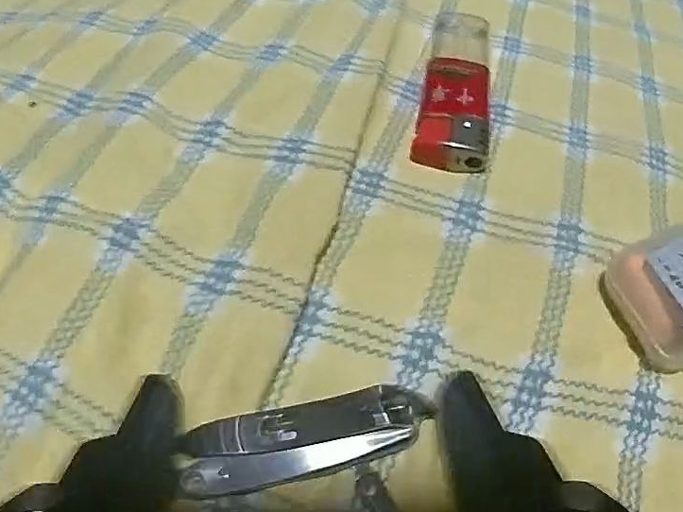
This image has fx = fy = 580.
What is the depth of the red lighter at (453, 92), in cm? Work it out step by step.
Real size ~ 2.3 cm
Edges: (421, 86), (491, 99)
Size in pixels = sqrt((491 - 421)**2 + (99 - 86)**2) = 71 px
Depth = focal length * real size / size in pixels = 580 * 2.3 / 71 = 18.8 cm
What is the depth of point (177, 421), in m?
0.112
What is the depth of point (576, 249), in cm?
14.5
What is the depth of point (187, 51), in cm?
20.3
